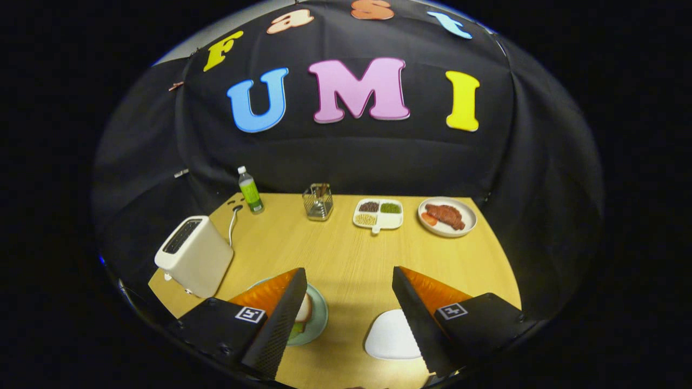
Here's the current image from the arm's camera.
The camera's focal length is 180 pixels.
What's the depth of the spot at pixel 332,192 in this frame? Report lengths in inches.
30.7
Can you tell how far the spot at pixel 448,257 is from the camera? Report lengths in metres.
0.388
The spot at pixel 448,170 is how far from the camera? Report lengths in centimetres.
65.3
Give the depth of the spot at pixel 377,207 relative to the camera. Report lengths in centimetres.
59.7
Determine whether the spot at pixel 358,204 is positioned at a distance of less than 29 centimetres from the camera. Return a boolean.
False
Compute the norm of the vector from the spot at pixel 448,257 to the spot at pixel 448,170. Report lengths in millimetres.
440
